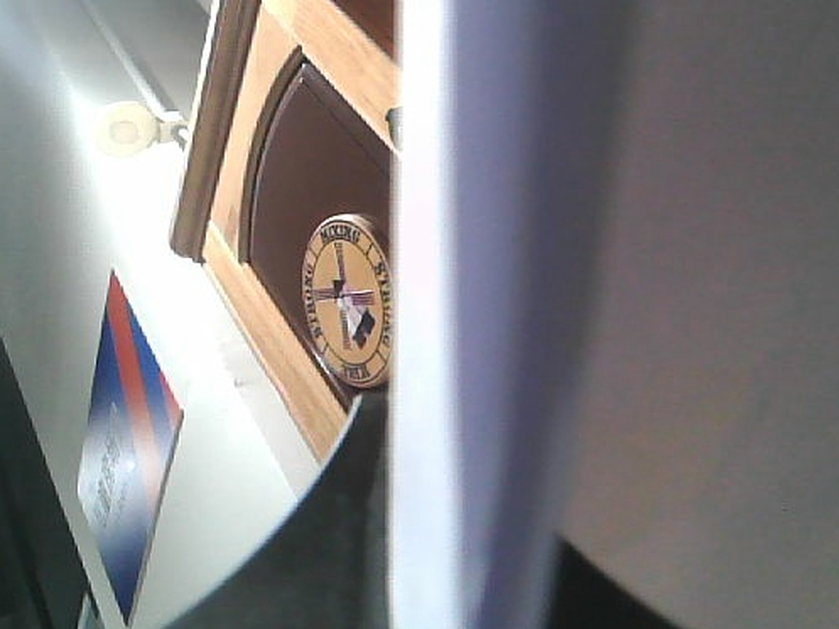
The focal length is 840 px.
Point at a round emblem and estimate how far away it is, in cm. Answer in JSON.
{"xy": [345, 265], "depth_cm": 83.8}
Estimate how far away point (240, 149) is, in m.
1.03
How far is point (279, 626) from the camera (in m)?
0.07
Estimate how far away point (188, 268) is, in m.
1.29
